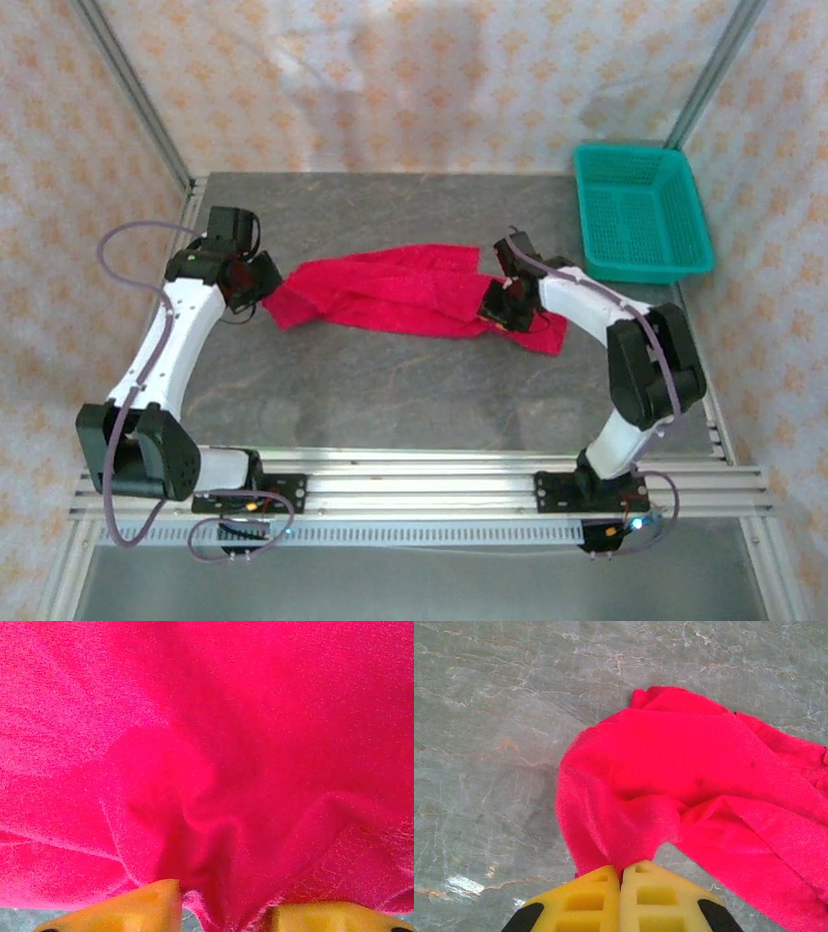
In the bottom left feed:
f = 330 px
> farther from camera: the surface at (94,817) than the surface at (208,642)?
yes
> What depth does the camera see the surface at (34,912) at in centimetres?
Its depth is about 20.7 cm.
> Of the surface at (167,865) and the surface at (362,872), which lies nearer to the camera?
The surface at (362,872) is nearer the lens.
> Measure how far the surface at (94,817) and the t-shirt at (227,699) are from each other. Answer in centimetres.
~5.8 cm
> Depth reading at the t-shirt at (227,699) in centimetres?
The depth is 8.9 cm.
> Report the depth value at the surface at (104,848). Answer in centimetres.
About 10.8 cm from the camera.
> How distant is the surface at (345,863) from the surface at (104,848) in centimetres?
About 7.3 cm.
